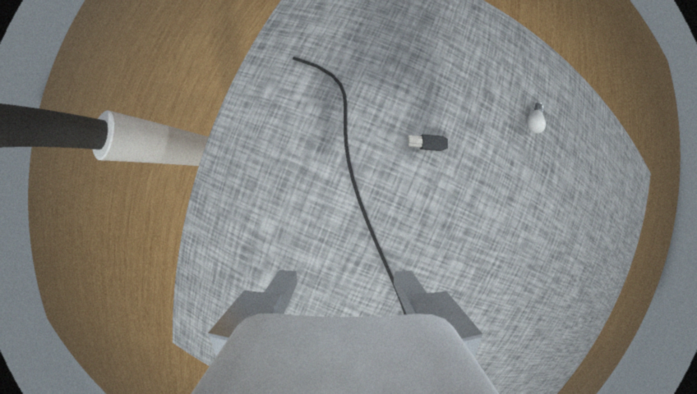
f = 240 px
Q1. distance from camera to the plug at x=428, y=142? No need to be exact.
A1. 0.24 m.

Q2. So how far is the plug at x=428, y=142 from the bulb at x=537, y=119? No need to be exact.
A2. 0.16 m.

Q3. Out of pixel x=368, y=219 and pixel x=165, y=358, which is closer in?
A3. Pixel x=368, y=219.

Q4. Quick one: depth of the bulb at x=537, y=119? No need to be exact.
A4. 0.23 m.

Q5. What depth does the camera see pixel x=585, y=131 at? No need to be exact.
A5. 0.25 m.

Q6. Between pixel x=344, y=312 and pixel x=181, y=180, what's closest to the camera?
A6. Pixel x=344, y=312.

